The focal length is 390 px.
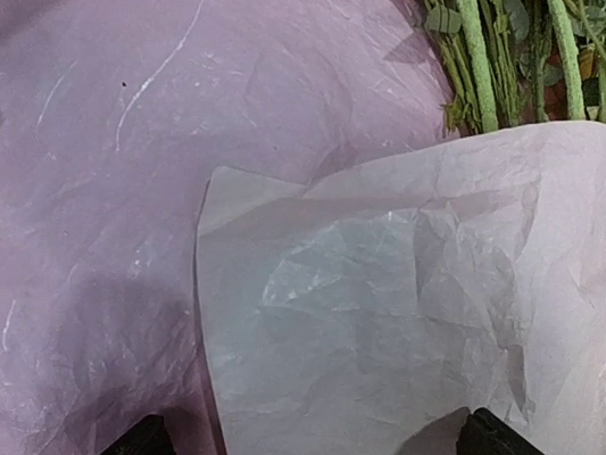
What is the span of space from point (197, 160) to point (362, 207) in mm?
51

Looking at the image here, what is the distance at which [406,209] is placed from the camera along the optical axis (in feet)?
0.322

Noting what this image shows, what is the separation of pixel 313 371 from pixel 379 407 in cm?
2.1

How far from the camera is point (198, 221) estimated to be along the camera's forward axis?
10.9 centimetres

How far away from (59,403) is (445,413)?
0.363ft

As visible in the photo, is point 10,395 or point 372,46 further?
point 372,46

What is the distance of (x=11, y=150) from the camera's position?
0.318ft

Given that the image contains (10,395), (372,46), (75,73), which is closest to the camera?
(10,395)

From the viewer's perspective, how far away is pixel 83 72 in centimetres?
10.7

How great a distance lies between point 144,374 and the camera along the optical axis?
0.321 feet

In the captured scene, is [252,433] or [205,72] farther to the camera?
[205,72]

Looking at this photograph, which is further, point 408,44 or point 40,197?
point 408,44

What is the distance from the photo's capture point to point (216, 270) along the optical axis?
0.101 meters

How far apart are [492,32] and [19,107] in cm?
19.1

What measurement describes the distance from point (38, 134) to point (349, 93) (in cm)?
10.7

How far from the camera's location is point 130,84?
110 mm

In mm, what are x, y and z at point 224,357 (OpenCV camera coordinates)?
(-20, 33, 94)

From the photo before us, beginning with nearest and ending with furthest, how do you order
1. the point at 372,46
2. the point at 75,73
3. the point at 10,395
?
the point at 10,395 < the point at 75,73 < the point at 372,46

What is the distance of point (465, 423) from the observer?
9.3 centimetres

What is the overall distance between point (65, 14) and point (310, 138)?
0.103m

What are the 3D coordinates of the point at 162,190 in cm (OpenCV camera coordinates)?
(-4.1, -1.1, 10.8)

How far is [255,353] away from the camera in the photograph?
0.309ft

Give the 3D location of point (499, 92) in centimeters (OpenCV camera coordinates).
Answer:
(8.2, -5.7, 14.1)
